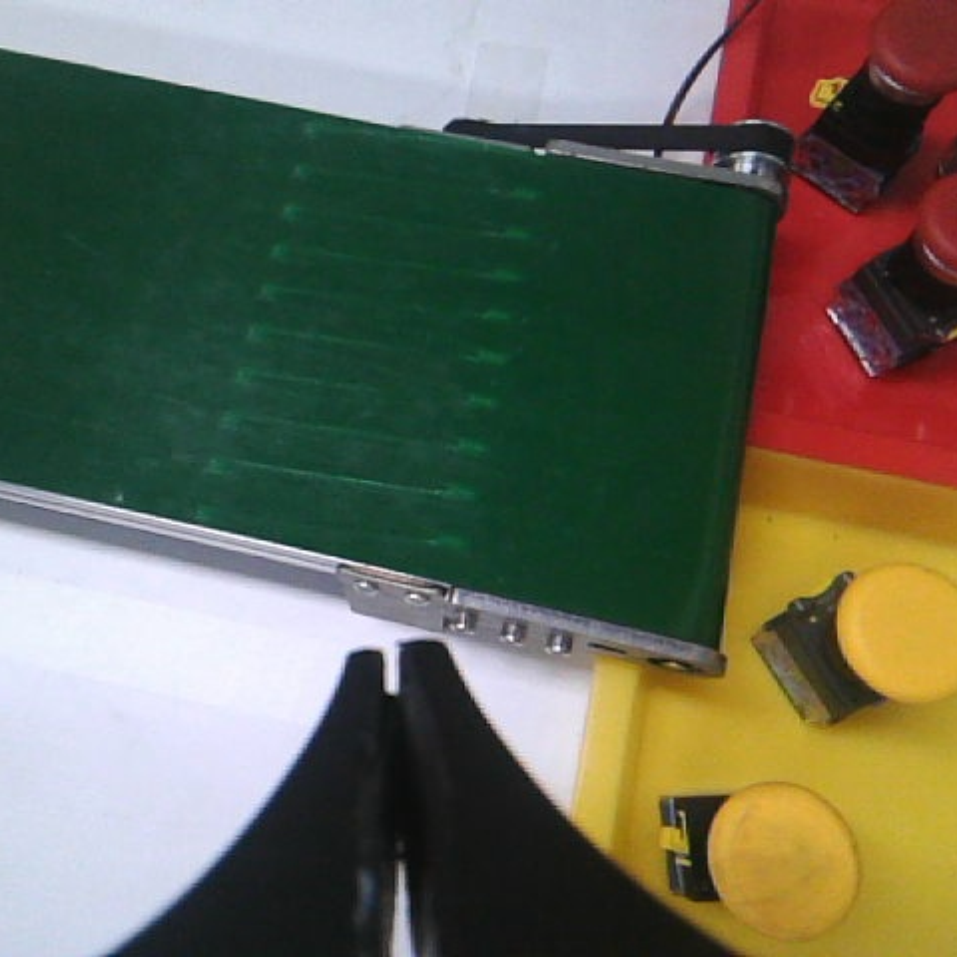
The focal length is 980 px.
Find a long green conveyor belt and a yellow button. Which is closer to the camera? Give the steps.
Long green conveyor belt: pixel (361, 349), depth ≈ 30.7 cm
Yellow button: pixel (910, 642), depth ≈ 26.8 cm
Depths: 26.8 < 30.7
Closer to the camera: yellow button
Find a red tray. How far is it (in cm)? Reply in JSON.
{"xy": [942, 423], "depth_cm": 36.2}
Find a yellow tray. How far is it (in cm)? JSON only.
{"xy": [928, 782], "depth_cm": 32.6}
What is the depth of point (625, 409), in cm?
29.8
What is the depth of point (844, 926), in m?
0.315
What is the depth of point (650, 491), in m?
0.290
